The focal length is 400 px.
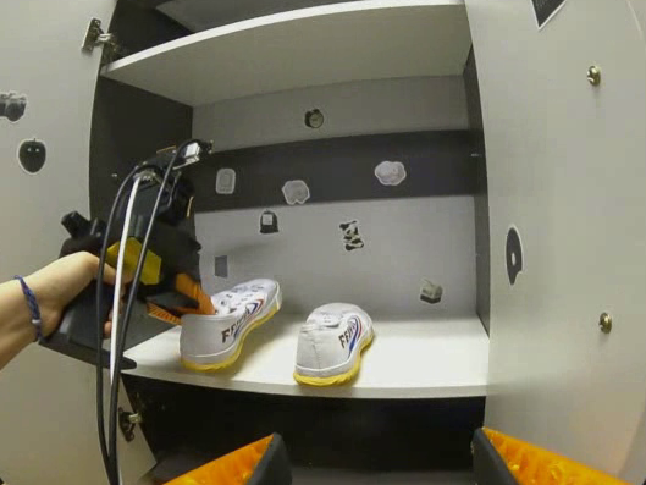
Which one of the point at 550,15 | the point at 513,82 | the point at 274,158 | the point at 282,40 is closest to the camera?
the point at 550,15

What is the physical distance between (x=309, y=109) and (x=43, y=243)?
0.49 metres

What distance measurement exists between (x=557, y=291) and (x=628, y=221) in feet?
0.26

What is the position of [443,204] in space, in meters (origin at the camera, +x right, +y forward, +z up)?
(0.196, 0.606, 0.071)

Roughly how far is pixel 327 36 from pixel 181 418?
72.4 cm

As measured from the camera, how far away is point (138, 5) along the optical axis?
47.2 cm

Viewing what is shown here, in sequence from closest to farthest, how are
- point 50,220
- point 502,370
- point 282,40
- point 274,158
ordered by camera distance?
1. point 502,370
2. point 50,220
3. point 282,40
4. point 274,158

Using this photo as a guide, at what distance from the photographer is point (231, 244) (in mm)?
691

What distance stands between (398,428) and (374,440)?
0.05m

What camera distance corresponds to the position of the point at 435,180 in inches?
23.85

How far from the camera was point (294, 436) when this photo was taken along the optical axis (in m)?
0.54

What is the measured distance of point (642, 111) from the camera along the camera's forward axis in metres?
0.08

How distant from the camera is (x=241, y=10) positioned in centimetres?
58.6

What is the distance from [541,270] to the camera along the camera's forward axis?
0.19 m

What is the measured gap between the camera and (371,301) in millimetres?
647

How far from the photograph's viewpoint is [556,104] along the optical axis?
0.15 meters

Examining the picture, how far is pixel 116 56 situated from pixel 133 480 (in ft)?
2.29

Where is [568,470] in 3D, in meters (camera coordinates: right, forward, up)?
(0.077, 0.085, -0.085)

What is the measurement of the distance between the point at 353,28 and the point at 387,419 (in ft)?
2.17

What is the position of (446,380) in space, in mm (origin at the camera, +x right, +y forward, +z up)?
(121, 350, -158)

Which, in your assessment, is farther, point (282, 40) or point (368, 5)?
point (282, 40)

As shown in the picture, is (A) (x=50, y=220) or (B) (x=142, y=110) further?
(B) (x=142, y=110)

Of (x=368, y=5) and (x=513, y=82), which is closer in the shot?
(x=513, y=82)
